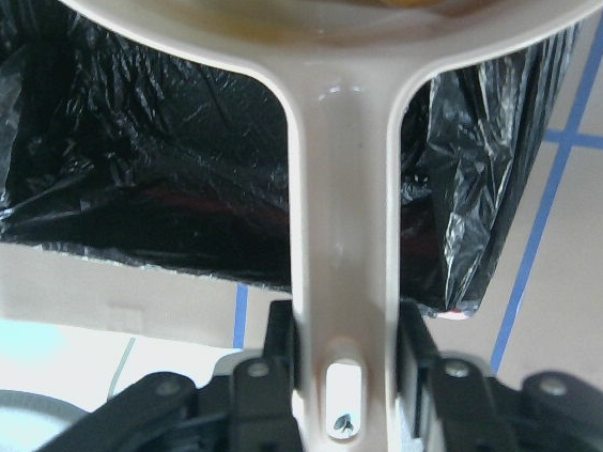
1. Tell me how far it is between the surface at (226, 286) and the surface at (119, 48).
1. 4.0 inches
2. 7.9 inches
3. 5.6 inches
2. 7.9 inches
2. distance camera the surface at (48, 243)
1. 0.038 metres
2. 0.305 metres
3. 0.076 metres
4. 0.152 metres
2. 0.305 metres
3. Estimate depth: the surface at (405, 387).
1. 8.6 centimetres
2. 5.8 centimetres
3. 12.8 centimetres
3. 12.8 centimetres
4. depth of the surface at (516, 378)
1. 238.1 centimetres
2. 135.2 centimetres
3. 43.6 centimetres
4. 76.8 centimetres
3. 43.6 centimetres
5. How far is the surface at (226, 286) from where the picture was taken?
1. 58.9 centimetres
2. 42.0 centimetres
2. 42.0 centimetres
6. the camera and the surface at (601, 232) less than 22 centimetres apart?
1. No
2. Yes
1. No
